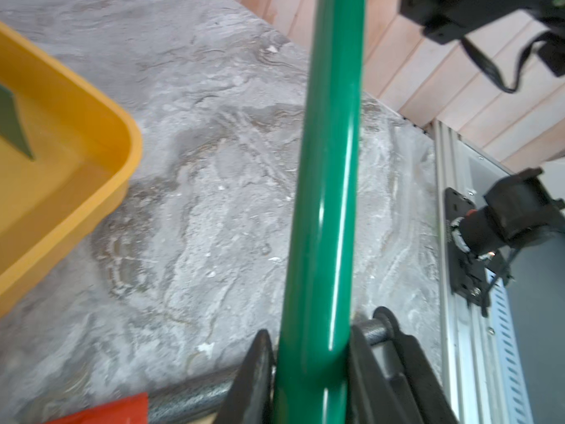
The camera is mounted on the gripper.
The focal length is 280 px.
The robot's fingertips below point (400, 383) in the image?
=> No.
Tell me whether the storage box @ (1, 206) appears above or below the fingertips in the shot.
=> The storage box @ (1, 206) appears above the fingertips in the shot.
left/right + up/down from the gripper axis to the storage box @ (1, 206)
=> To center the storage box @ (1, 206) on the tool axis, the gripper moves 24.5 cm left and 3.0 cm down.
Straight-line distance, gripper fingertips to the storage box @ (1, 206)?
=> The fingertips are 27.9 cm from the storage box @ (1, 206).
